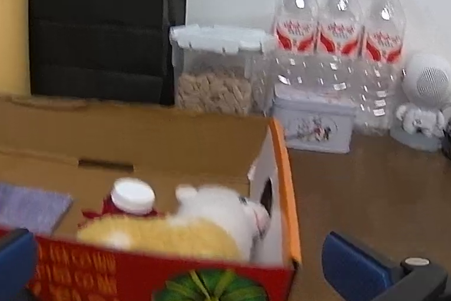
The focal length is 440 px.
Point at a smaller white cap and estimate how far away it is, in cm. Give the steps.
Pixel: (132, 195)
Opposite edges: (111, 193), (154, 199)
Apparent span = sqrt((154 - 111)^2 + (199 - 193)^2) = 43 px
Real span ≈ 3.1 cm
Distance from the camera = focal length * real span / apparent span = 440 * 3.1 / 43 = 31.7 cm
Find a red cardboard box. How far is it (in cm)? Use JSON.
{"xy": [70, 147], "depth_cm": 44.9}
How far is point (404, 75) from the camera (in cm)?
55.7
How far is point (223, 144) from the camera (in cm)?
42.1
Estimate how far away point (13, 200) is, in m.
0.360
